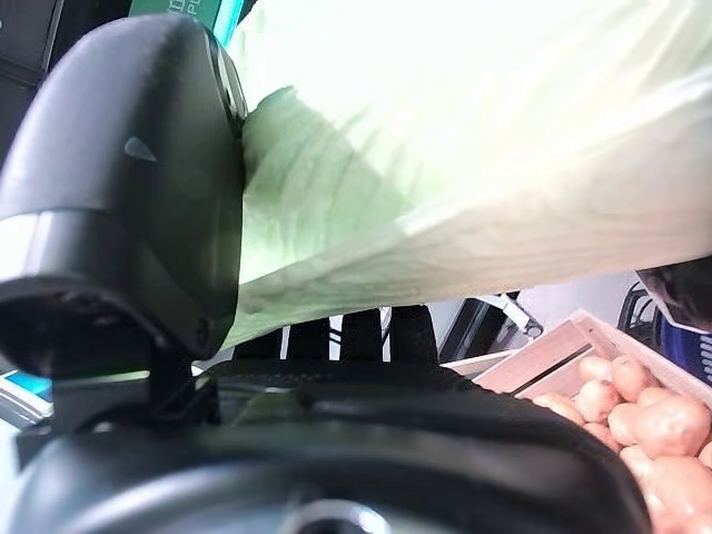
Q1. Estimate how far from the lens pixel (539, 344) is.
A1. Estimated at 65.1 centimetres.

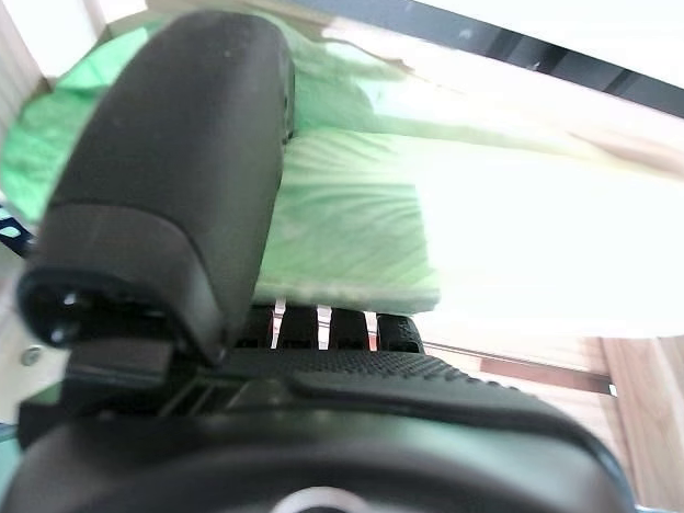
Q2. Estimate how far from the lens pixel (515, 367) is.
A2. Estimated at 22.1 centimetres.

